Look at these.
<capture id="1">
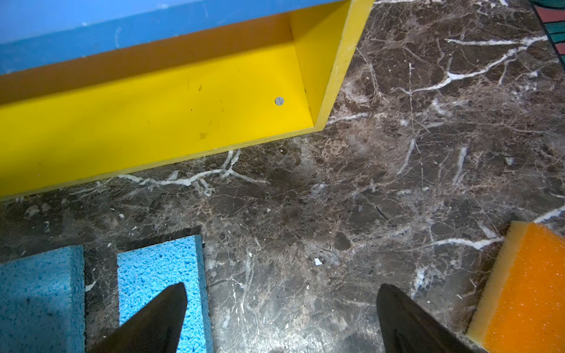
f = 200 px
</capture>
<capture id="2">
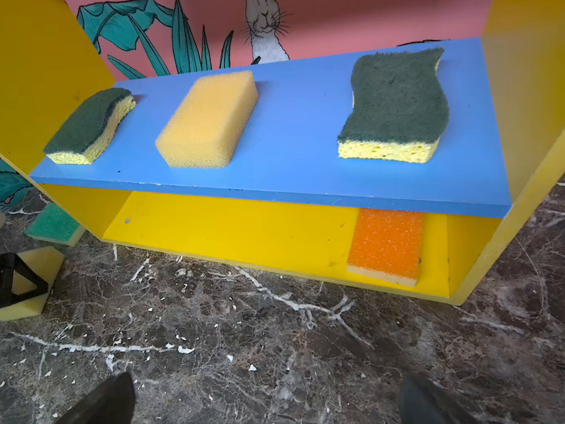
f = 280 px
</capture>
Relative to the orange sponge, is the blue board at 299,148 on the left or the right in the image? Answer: left
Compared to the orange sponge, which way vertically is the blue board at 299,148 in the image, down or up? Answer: up
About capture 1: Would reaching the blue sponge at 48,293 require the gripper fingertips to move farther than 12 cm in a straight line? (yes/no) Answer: yes
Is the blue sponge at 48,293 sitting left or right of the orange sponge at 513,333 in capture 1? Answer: left
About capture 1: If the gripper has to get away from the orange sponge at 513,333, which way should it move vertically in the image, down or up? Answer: up
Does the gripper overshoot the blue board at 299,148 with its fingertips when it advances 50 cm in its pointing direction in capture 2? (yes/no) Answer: yes
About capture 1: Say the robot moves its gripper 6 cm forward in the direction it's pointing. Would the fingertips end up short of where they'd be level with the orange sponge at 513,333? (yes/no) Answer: no
